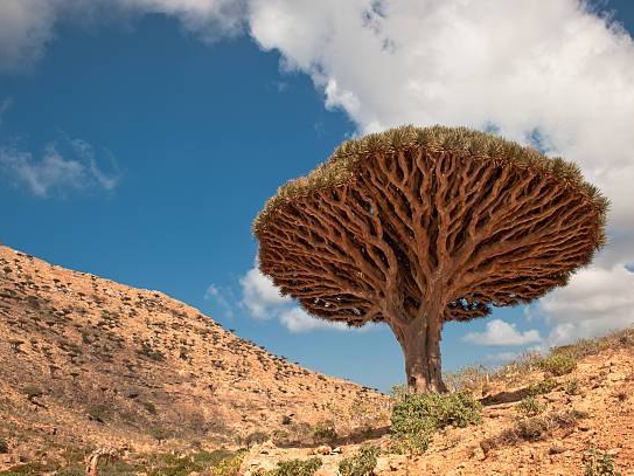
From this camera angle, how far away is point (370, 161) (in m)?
11.5

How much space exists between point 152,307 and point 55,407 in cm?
2437

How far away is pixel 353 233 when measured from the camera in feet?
41.9

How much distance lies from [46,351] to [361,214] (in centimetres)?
2595

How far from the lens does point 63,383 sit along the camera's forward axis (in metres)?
28.4

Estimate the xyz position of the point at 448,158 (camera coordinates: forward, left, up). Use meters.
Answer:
(11.14, -2.78, 1.67)

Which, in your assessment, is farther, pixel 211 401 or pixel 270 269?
pixel 211 401

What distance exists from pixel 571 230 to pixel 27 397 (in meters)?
24.6

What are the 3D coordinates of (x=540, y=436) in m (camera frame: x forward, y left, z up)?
(7.13, -3.01, -2.68)

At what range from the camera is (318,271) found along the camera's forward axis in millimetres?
13922

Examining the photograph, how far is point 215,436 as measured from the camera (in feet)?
96.0

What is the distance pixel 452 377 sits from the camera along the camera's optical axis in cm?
1422

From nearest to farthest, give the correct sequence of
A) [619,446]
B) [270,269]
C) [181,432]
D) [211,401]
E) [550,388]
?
1. [619,446]
2. [550,388]
3. [270,269]
4. [181,432]
5. [211,401]

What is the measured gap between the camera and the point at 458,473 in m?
6.83

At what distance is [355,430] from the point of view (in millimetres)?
13030

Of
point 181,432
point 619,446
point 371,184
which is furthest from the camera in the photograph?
point 181,432

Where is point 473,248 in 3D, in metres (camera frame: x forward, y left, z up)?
(12.32, -3.65, -0.24)

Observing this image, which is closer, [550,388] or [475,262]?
[550,388]

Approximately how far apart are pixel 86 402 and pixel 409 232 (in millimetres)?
22562

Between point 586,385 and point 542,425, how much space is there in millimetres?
2612

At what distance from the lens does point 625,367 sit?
9.58 meters

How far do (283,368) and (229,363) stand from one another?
527cm

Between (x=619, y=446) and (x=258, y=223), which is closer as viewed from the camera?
(x=619, y=446)
